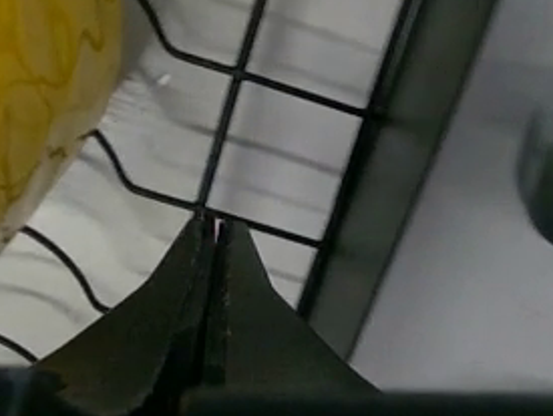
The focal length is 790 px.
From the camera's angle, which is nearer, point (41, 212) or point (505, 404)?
point (505, 404)

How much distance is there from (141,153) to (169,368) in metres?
0.139

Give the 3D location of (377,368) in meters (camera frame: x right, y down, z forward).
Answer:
(0.031, 0.049, 0.246)

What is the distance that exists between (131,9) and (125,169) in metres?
0.045

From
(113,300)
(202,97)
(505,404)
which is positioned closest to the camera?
(505,404)

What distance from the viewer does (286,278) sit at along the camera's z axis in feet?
0.758

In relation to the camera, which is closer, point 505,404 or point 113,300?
point 505,404

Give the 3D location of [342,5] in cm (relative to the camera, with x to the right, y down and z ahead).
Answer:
(1.7, -5.1, 19.7)

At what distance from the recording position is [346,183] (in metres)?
0.204

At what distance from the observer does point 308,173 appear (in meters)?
0.217

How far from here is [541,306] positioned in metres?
0.237

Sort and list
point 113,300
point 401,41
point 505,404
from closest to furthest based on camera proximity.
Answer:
1. point 505,404
2. point 401,41
3. point 113,300

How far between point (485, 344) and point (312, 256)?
6.1 cm

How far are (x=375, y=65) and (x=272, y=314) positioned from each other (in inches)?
4.69

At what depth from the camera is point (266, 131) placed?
0.211 m

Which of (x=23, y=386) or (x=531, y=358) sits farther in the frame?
(x=531, y=358)

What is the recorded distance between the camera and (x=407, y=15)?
6.93 inches

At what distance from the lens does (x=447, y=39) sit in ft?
0.498

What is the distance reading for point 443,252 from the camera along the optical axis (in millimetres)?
228

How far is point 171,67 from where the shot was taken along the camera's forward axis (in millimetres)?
203

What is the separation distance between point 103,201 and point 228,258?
0.107 m

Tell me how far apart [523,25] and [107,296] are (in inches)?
5.45

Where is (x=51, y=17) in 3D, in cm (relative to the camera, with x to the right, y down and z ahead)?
(-3.8, -3.2, 12.8)
